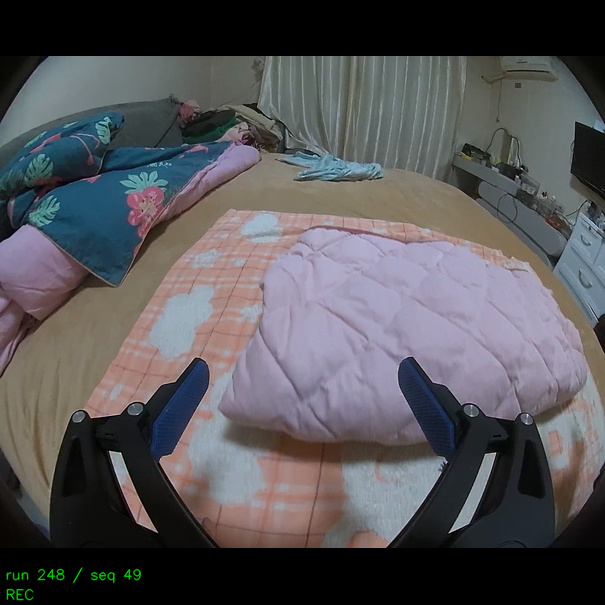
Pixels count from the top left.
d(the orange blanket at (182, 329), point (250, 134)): 75.0 inches.
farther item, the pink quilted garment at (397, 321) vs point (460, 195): Point (460, 195).
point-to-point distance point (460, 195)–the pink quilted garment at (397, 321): 55.1 inches.
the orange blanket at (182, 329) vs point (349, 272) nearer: Point (349, 272).
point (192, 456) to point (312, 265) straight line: 9.7 inches.
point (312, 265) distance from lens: 10.7 inches.
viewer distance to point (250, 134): 61.5 inches.
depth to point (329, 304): 8.2 inches.
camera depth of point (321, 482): 6.2 inches.
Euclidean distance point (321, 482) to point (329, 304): 6.5 inches.
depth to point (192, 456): 6.6 inches.
